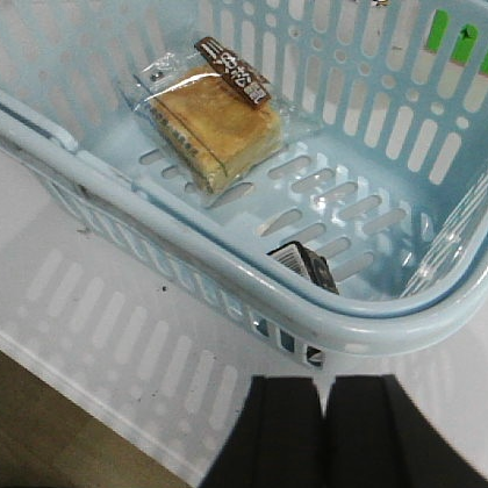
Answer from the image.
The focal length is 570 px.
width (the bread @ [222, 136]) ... 6.3 cm
